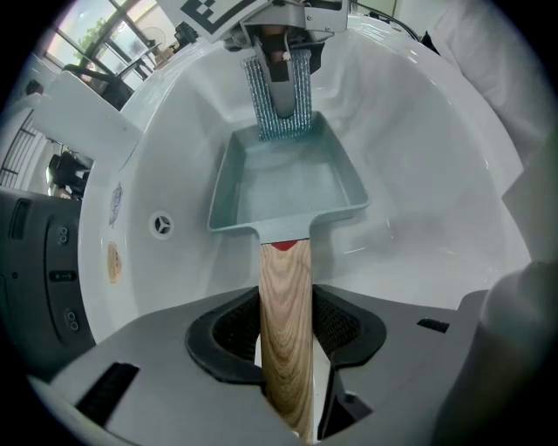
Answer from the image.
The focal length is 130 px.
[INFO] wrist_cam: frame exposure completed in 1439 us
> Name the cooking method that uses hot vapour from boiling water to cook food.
Steaming
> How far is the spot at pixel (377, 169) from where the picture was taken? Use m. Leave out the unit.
0.163
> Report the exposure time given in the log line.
1439 us
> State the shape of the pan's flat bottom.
It is roughly square.
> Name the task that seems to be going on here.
Scrubbing a pan
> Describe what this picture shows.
A gripper holds a pale grey-blue pan by its wooden handle over a white basin, while another gripper holds a shiny mesh scrubber against the pan.
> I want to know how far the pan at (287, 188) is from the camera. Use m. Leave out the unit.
0.165
